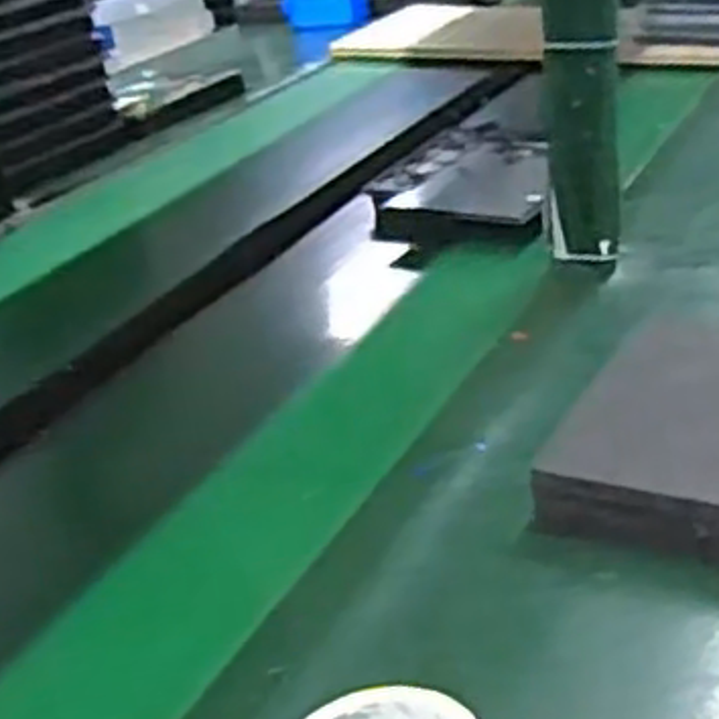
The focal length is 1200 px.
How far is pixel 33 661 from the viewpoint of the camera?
67.8cm

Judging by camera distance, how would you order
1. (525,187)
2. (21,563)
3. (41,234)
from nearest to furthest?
1. (21,563)
2. (525,187)
3. (41,234)

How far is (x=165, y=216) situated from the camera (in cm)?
170.4

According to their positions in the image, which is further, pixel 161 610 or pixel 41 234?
pixel 41 234

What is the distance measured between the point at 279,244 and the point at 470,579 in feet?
2.116

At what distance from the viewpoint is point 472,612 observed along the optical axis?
2.299 ft

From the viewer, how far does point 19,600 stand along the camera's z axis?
0.960m

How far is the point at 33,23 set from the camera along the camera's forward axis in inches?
60.86

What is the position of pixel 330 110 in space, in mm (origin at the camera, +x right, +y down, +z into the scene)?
(-37, -376, 1942)

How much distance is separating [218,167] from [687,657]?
1.285 meters

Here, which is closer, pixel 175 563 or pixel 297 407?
pixel 175 563

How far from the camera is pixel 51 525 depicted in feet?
3.246

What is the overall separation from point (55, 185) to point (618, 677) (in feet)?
3.559

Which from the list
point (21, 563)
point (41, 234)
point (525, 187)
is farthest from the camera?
point (41, 234)

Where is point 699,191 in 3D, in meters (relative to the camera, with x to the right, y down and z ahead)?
(0.380, -0.188, 1.336)

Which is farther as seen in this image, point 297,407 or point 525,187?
point 525,187

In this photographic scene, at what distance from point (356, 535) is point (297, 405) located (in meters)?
0.230

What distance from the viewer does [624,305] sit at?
1.052 m

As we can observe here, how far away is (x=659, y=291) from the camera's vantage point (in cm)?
106.6

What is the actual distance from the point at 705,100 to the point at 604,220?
0.672 m

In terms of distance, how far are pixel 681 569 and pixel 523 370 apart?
29.4cm

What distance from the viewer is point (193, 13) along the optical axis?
272.0 cm

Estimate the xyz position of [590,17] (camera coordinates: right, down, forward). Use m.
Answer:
(0.196, -0.286, 1.039)
